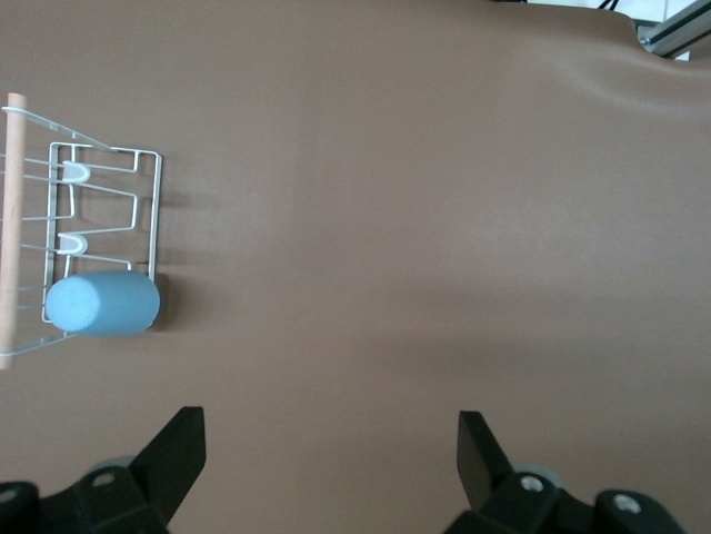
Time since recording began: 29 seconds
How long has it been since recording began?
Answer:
It has been 29 seconds since recording began.
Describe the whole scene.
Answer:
A white wire rack with a wooden bar sits on a plain brown surface, with a light blue cup lying at its lower end. Two black gripper fingers reach in from the bottom of the view. Part of a metal bar shows in the top right corner.
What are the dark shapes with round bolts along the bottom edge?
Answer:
They are the black fingers of the gripper.
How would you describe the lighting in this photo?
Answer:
Soft and fairly dim
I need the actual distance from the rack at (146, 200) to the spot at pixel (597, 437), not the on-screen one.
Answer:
Around 0.71 metres
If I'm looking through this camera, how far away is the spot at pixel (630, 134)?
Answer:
Around 0.60 metres
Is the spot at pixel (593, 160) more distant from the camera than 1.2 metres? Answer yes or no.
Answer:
No
